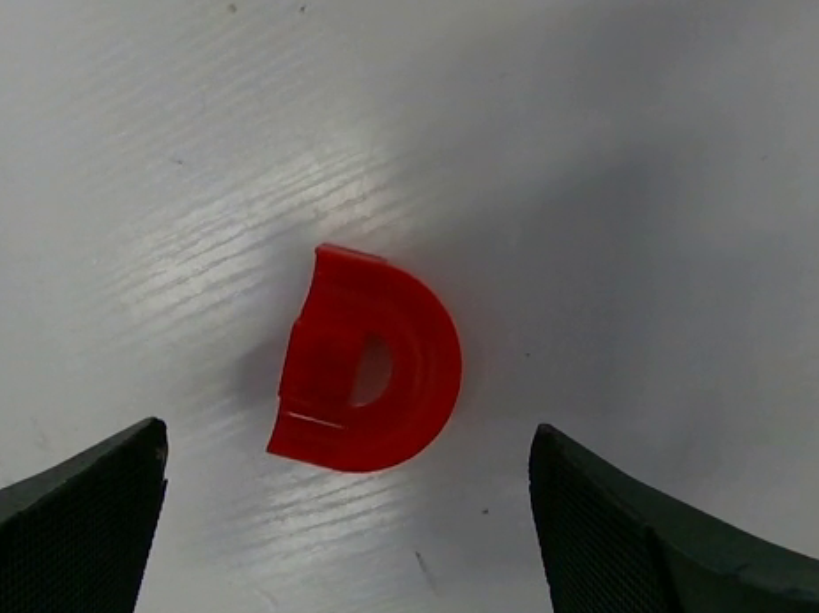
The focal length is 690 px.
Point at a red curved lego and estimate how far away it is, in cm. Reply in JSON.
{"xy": [361, 301], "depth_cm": 15.7}
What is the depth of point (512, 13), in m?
0.15
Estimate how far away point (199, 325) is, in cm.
17.2
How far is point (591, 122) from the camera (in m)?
0.15
